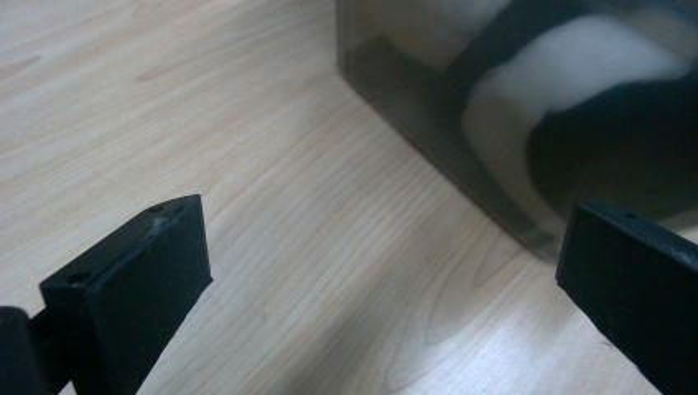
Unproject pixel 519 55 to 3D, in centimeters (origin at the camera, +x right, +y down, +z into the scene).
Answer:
(6.5, -5.4, 13.5)

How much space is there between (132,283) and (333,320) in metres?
0.11

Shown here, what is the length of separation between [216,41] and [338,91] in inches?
3.61

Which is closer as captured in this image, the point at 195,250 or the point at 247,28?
the point at 195,250

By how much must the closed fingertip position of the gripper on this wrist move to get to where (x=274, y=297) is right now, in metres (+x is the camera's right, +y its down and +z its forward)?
(-0.045, 0.039, 0.054)

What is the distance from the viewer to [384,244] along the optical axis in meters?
0.19

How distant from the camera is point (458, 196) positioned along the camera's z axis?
20.4cm

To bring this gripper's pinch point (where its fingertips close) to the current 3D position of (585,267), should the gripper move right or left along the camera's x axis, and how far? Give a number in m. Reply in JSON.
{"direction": "right", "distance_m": 0.045}

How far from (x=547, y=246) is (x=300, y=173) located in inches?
5.32

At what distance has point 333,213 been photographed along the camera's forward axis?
191mm

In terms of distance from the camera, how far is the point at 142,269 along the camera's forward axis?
0.221 ft

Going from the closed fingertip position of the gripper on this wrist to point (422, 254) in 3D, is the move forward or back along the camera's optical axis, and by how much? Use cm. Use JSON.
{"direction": "forward", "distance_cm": 7.2}

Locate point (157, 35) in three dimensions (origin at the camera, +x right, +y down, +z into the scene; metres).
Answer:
(-0.130, -0.110, 0.240)

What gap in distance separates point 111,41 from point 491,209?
262mm

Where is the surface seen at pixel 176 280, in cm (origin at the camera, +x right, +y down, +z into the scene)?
(-3.8, 1.8, 7.8)

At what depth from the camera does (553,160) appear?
14.7 cm

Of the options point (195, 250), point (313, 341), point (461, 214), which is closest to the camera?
point (195, 250)

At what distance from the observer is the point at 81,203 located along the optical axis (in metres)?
0.18

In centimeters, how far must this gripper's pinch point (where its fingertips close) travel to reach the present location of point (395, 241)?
7.7

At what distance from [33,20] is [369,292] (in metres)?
0.28

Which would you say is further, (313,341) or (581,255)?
(313,341)

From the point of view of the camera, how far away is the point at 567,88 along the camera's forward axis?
0.13 meters

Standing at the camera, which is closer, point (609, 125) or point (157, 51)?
point (609, 125)

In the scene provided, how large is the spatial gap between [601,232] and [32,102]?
10.91 inches

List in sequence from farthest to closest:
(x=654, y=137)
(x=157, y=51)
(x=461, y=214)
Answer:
(x=157, y=51) > (x=461, y=214) > (x=654, y=137)

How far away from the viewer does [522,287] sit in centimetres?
18.3

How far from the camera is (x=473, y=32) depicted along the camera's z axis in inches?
5.67
